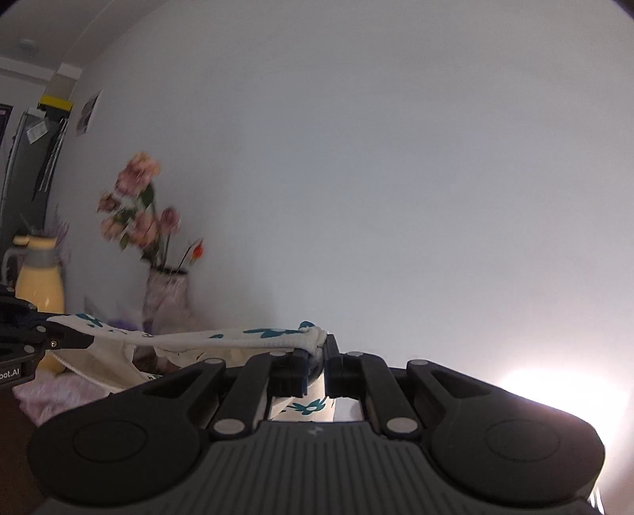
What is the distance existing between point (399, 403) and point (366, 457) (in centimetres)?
2.2

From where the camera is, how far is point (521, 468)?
0.037m

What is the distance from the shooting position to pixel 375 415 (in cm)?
6.2

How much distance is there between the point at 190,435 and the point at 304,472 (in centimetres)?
2.5

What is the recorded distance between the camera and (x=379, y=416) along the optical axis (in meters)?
0.061

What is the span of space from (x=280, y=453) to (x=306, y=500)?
0.50 inches

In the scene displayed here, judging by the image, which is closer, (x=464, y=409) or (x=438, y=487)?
(x=438, y=487)

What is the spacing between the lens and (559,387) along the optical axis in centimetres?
30.2

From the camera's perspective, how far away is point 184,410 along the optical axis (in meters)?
0.058

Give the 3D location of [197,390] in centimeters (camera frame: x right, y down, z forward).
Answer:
(-3.3, 3.1, 6.9)

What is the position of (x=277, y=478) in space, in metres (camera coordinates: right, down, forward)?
(-0.008, 0.036, 0.042)

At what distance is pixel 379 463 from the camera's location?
1.82 inches

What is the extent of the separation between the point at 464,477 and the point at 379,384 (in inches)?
1.59

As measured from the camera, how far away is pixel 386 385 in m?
0.077

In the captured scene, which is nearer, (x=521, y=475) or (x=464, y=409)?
(x=521, y=475)

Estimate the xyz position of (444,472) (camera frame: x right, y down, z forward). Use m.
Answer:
(0.023, 0.037, 0.042)

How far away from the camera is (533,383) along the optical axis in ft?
1.107

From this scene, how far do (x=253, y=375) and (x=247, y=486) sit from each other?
0.144 ft

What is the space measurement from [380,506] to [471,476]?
0.018 metres

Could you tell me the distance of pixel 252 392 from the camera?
0.235 feet
